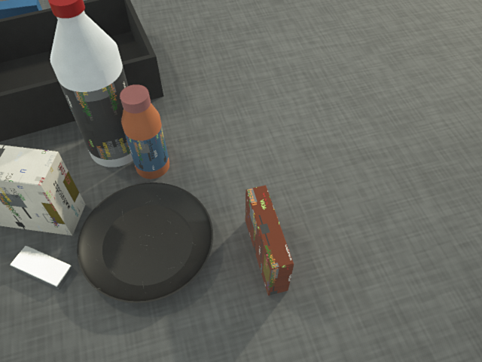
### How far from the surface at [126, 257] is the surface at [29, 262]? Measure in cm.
10.2

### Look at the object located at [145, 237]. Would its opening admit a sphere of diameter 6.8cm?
yes

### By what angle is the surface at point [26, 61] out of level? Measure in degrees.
0

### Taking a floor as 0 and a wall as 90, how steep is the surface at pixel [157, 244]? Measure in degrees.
0

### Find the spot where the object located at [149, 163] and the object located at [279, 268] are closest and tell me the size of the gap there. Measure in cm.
12.2

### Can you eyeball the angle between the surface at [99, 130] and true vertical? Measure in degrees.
0

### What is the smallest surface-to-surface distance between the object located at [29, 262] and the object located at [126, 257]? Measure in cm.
1.2

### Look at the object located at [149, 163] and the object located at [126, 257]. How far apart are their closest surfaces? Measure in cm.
1.8

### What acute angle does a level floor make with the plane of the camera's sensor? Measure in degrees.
36

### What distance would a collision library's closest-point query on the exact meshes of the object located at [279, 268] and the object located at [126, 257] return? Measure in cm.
3.9

